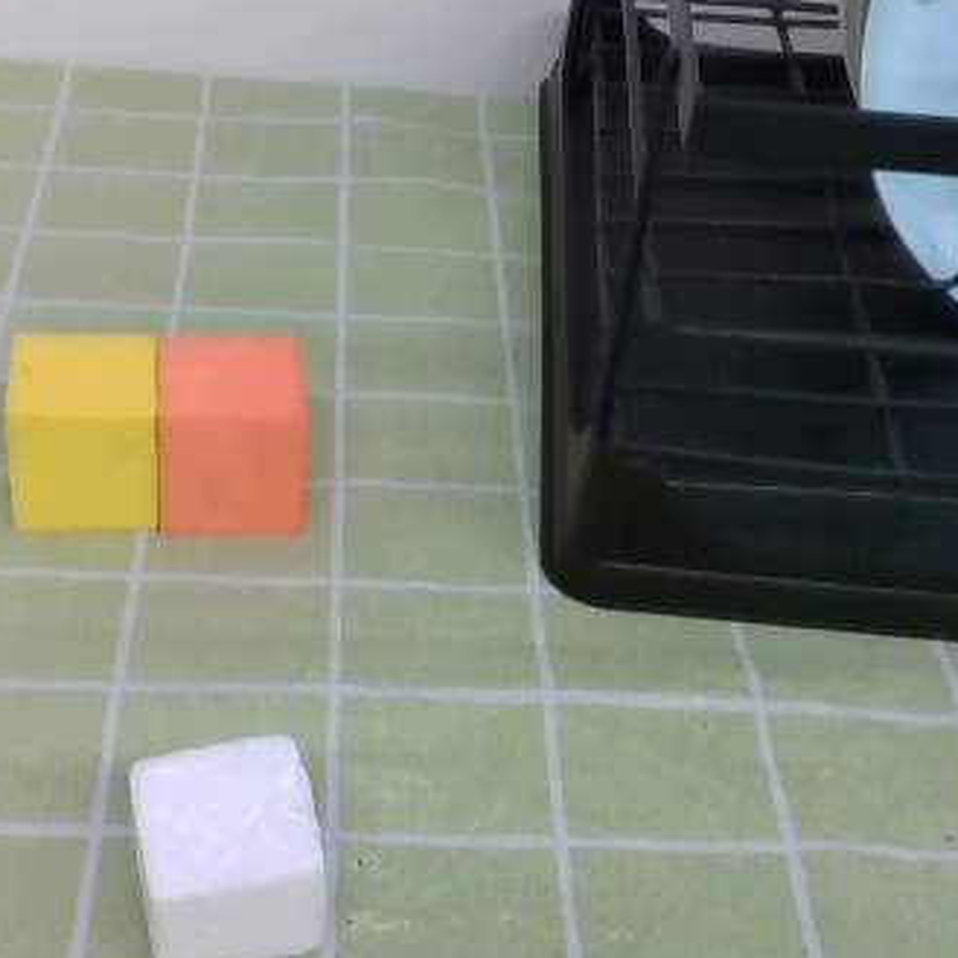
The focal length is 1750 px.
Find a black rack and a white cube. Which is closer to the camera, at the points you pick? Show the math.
Black rack: at (793, 438), depth: about 48.0 cm
White cube: at (231, 854), depth: about 34.6 cm
Comparison: 34.6 < 48.0
Closer to the camera: white cube
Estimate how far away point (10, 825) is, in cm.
38.7
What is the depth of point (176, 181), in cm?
62.4
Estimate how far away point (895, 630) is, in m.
0.45
